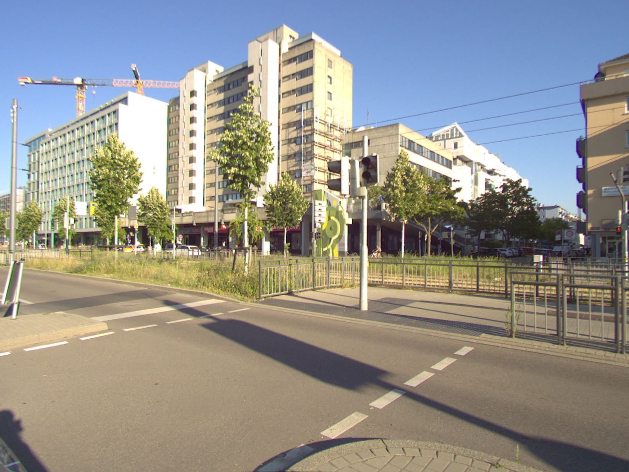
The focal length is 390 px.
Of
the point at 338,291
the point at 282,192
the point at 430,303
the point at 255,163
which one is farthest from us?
the point at 282,192

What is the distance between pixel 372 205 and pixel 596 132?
26115mm

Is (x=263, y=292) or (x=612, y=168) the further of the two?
(x=612, y=168)

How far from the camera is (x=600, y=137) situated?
113 feet

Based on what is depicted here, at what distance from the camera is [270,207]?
27.0m

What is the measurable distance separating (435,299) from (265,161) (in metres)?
6.64

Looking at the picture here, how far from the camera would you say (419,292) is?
12.0 meters

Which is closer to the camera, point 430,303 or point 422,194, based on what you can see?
point 430,303

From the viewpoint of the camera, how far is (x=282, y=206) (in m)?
27.9

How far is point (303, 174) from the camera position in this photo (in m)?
64.7

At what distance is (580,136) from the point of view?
1667 inches

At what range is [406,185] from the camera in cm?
2269

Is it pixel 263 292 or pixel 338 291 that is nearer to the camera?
pixel 263 292

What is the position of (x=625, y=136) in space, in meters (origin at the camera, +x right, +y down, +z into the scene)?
(25.29, -7.93, 33.56)

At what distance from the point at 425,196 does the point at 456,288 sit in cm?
959

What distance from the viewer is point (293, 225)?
28247 mm

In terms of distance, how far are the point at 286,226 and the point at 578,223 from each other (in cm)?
3228

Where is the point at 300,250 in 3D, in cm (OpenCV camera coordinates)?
(-212, 207, 5884)

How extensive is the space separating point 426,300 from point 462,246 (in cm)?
6087

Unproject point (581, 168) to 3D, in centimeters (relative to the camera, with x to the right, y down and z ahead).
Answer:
(2732, -676, 4195)

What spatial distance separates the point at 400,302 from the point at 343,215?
37155 mm

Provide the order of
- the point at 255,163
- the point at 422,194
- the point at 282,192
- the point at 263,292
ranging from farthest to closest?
1. the point at 282,192
2. the point at 422,194
3. the point at 255,163
4. the point at 263,292

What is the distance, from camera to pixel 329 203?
47.4 m
